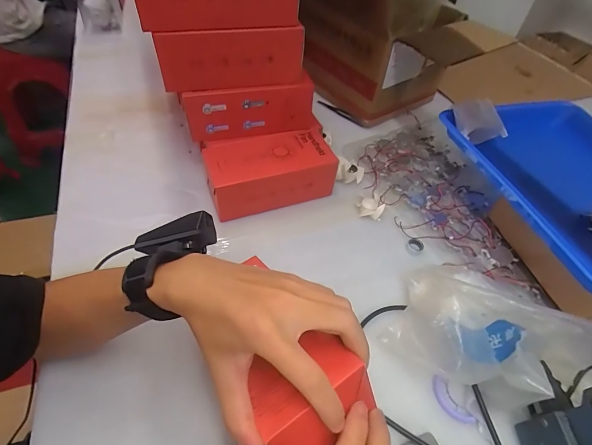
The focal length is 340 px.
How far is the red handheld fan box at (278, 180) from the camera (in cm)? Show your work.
Endpoints: (208, 185), (335, 155)
Real size ≈ 19.8 cm
Size in the image = √((335 − 208)² + (185 − 155)²) = 130 px
Distance = focal length × real size ÷ size in the image = 340 × 19.8 ÷ 130 = 51.8 cm
